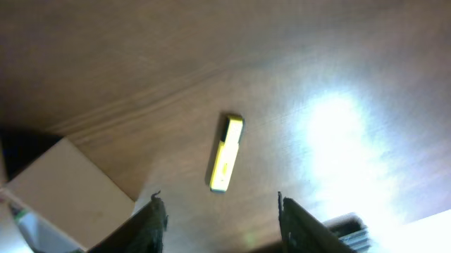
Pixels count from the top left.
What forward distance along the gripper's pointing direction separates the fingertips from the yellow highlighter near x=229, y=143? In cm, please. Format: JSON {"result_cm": 18.3}
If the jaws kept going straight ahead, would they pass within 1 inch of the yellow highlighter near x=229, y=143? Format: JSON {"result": false}
